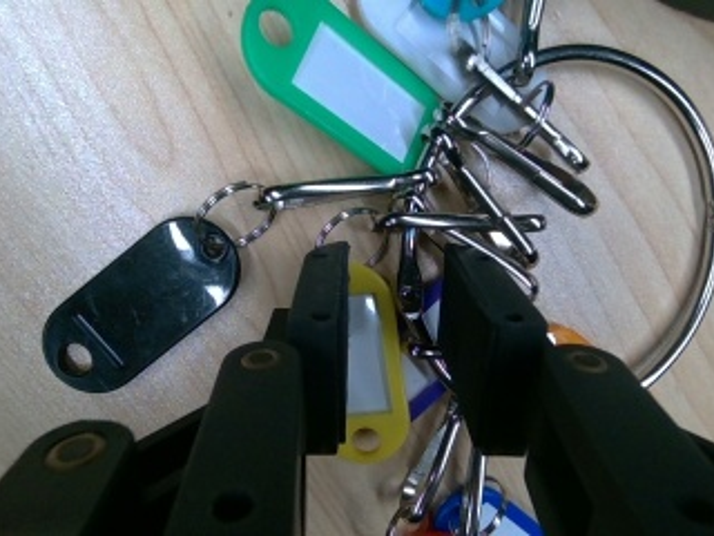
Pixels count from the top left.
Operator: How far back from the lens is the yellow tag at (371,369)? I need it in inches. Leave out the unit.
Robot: 3.7
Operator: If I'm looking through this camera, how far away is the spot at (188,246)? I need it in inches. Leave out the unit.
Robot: 4.1
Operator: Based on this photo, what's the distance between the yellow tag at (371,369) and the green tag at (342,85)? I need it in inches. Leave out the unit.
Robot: 2.3
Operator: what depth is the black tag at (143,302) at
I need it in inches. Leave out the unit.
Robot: 4.1
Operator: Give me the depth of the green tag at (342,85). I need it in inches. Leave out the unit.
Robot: 4.0
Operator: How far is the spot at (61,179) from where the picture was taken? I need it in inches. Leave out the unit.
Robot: 3.9
